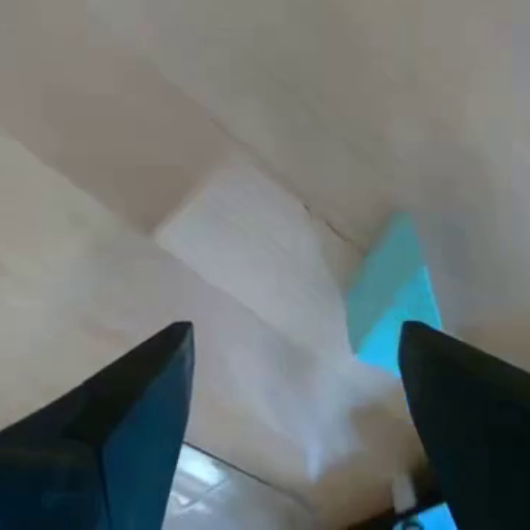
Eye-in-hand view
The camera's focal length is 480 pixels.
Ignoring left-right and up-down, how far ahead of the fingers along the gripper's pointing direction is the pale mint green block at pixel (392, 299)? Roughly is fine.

approximately 48 mm

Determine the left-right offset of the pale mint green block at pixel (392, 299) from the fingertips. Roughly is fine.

right 37 mm

